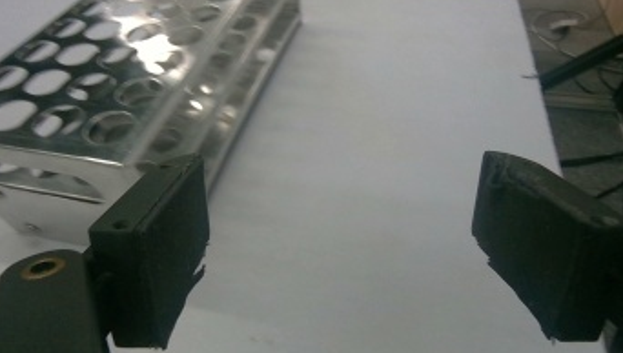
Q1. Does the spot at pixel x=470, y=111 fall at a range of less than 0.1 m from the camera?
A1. no

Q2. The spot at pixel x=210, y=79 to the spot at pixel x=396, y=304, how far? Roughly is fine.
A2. ~0.15 m

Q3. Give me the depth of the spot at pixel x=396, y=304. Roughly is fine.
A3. ~0.18 m

